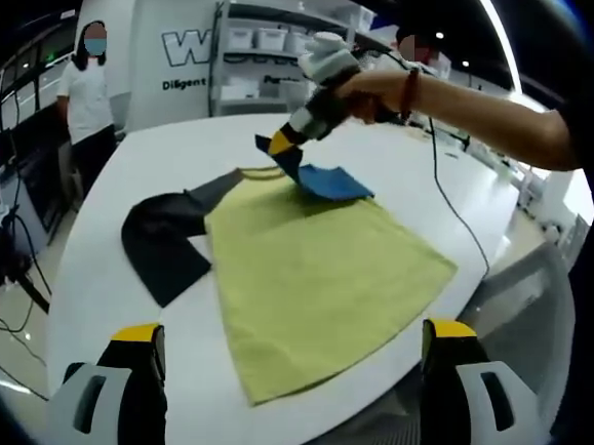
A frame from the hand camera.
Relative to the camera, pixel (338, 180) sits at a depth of 497 millimetres.
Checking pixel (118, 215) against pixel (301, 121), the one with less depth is pixel (301, 121).
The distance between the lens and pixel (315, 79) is 229 millimetres.
